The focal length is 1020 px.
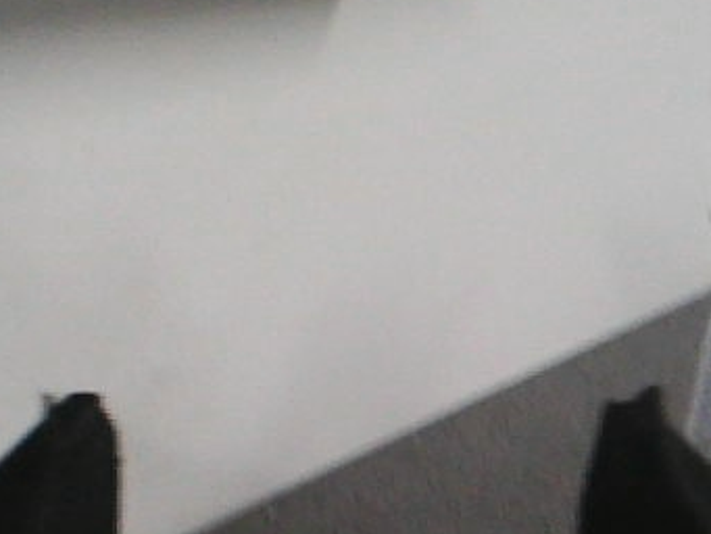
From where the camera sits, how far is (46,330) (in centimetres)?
42.2

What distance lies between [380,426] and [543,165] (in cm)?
17.7

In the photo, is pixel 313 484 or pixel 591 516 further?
pixel 313 484

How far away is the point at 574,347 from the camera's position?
2.306ft

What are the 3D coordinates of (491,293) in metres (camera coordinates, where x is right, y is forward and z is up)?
(0.081, 0.613, -0.015)

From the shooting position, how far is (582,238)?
653mm

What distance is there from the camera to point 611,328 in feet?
2.38

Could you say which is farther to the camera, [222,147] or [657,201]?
[657,201]

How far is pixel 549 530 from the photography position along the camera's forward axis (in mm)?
555

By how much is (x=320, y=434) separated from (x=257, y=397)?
6.0cm

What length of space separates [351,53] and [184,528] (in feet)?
0.82

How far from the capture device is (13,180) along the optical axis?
38.1cm

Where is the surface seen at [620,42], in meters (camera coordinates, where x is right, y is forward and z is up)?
(0.155, 0.591, 0.131)

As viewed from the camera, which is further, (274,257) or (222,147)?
(274,257)

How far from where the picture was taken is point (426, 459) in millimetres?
596

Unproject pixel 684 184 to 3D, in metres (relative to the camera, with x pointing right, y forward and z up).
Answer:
(0.227, 0.706, 0.057)

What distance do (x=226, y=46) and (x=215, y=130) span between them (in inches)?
1.44

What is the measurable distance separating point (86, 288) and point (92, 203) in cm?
3.8

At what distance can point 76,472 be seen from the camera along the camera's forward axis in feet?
0.34

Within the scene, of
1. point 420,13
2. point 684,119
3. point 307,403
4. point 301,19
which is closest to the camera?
point 301,19

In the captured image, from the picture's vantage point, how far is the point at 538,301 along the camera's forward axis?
25.63 inches

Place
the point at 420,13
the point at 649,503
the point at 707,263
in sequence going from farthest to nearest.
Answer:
the point at 707,263 > the point at 420,13 > the point at 649,503

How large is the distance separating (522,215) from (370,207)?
0.13 meters
